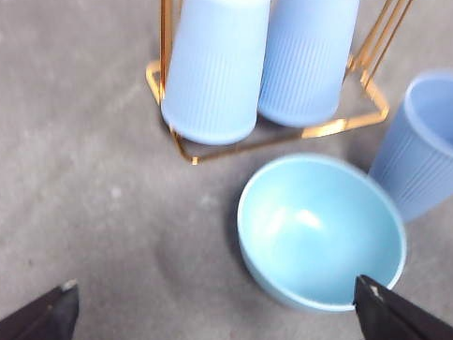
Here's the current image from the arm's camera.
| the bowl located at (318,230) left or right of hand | Right |
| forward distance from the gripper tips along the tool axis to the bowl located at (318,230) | 8.1 in |
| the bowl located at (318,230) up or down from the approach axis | Down |
